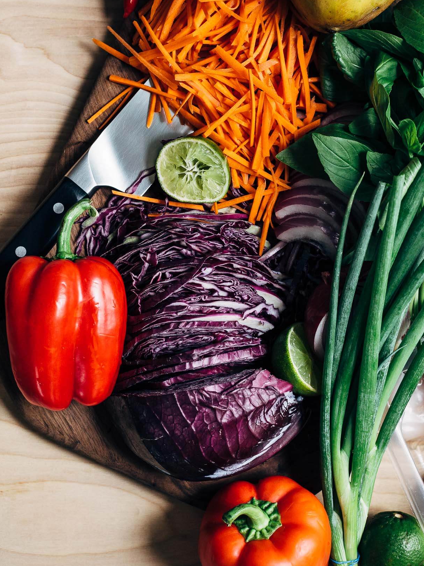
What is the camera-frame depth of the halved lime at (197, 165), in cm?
57.3
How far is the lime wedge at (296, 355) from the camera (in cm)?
55.3
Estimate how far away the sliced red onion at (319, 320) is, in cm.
55.7
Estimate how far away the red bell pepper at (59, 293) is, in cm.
53.9
